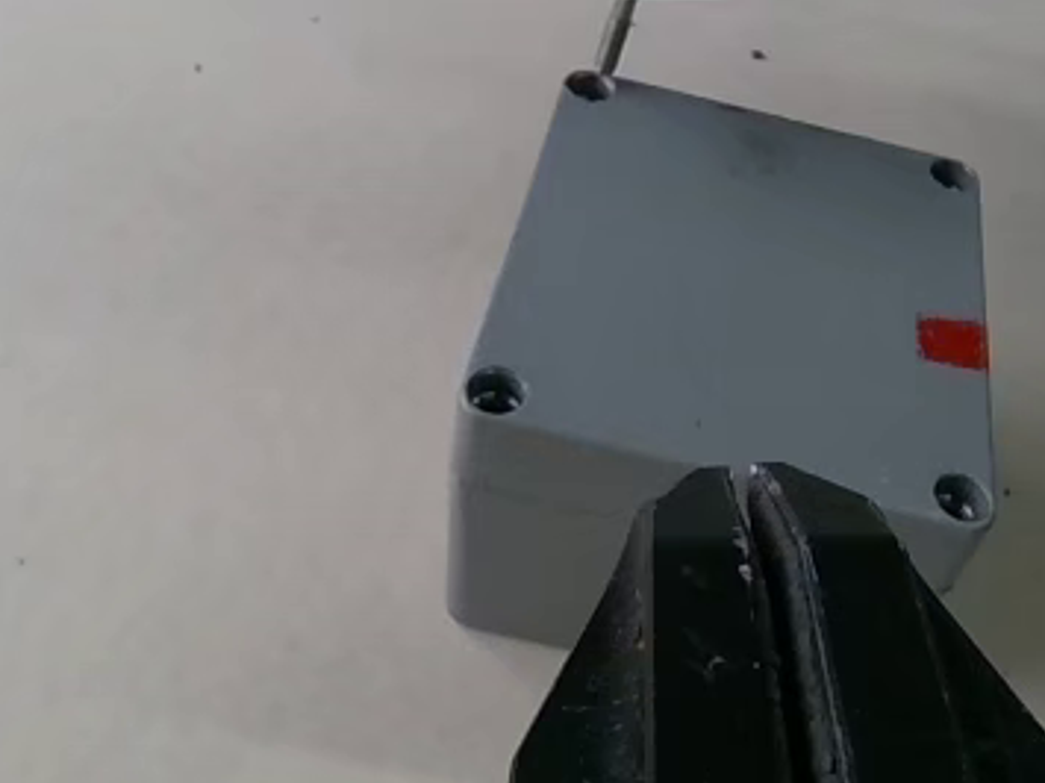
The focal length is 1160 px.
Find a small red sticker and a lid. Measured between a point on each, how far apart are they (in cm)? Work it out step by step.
Small red sticker: pixel (949, 342), depth ≈ 16.9 cm
Lid: pixel (740, 292), depth ≈ 16.7 cm
Offset in the image plane ≈ 3.2 cm
Depth offset = 16.9 - 16.7 = 0.2 cm
Distance = sqrt(offset in the image plane^2 + depth offset^2) = sqrt(3.2^2 + 0.2^2) = 3.2 cm
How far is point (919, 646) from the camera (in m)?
0.069
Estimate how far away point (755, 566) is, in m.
0.076
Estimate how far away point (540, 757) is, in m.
0.066
